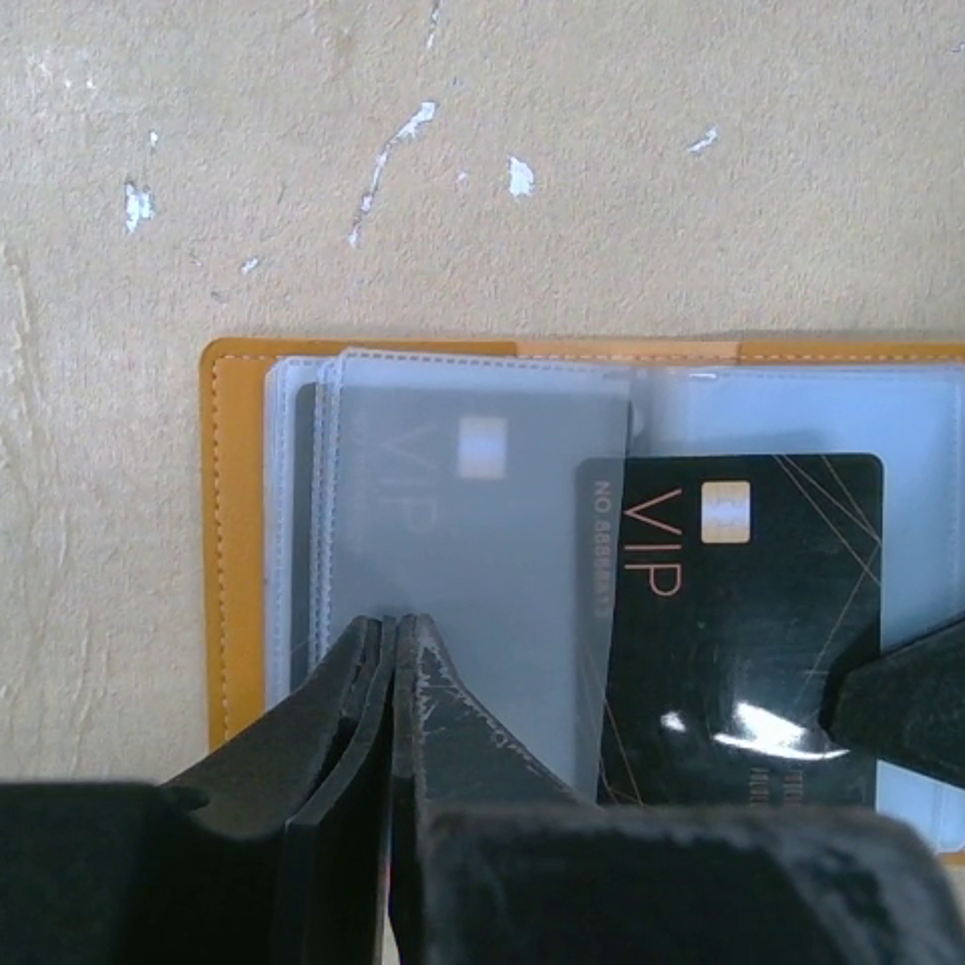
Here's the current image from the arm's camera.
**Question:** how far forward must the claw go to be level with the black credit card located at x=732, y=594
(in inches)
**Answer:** Approx. 0.4 in

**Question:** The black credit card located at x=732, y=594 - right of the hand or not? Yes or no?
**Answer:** Yes

